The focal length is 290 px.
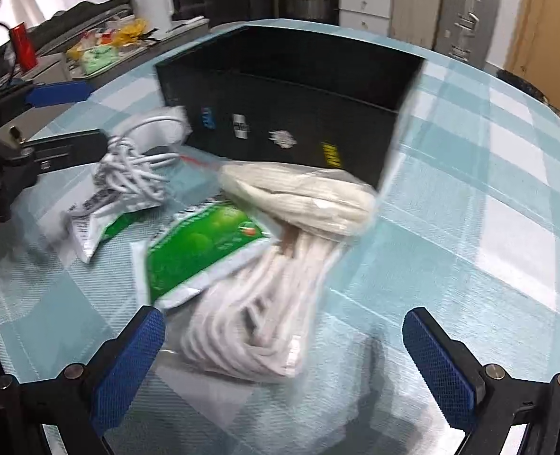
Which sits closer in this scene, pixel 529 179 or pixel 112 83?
pixel 529 179

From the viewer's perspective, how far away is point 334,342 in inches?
5.22

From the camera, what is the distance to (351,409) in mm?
111

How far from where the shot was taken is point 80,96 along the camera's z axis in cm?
18.6

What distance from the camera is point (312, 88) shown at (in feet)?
0.447

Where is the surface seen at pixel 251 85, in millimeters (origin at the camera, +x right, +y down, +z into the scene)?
(-17, -82, 154)

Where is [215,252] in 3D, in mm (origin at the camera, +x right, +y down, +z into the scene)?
(-29, 11, 129)

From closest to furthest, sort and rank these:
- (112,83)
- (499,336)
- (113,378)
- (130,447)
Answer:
(113,378), (130,447), (499,336), (112,83)

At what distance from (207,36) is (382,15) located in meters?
1.581

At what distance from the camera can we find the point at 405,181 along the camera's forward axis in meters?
0.200

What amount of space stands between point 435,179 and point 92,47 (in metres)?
1.148

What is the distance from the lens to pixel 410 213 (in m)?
0.180

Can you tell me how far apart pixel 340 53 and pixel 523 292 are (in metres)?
0.235

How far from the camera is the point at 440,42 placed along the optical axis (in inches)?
51.98

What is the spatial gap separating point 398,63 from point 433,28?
174.8 cm

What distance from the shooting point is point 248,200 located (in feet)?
0.459

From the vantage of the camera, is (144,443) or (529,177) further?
(529,177)

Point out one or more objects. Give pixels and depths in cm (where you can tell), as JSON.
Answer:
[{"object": "coiled white cable", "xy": [133, 172]}, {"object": "cream cloth roll", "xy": [303, 194], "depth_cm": 13.8}, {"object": "open black box", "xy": [293, 109], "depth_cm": 15.1}, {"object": "bagged white rope", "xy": [260, 309]}, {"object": "green packet", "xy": [204, 246], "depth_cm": 13.1}]
